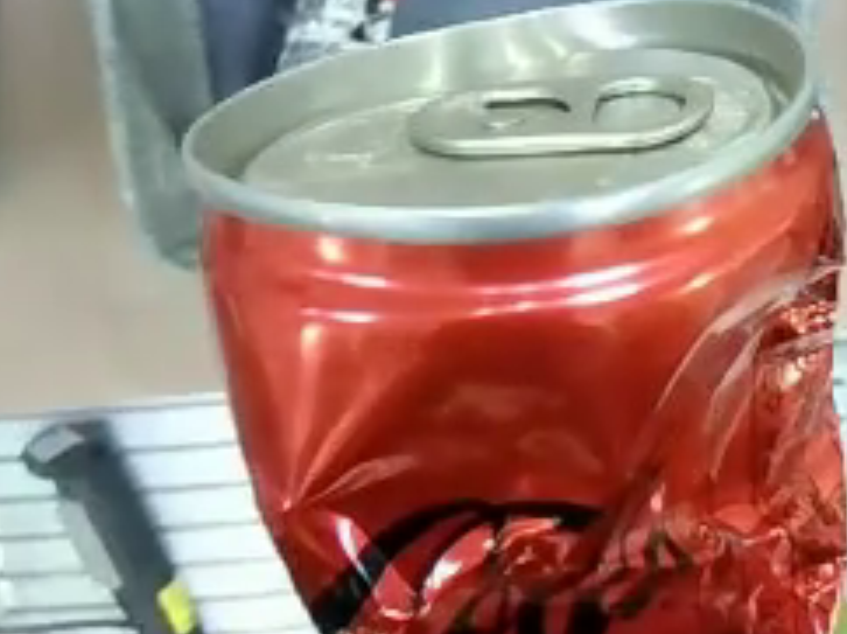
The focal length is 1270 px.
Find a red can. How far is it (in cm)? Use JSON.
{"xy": [526, 257], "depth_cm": 8.7}
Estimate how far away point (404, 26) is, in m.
0.56
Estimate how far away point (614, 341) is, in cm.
8.9
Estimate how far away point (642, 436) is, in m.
0.09
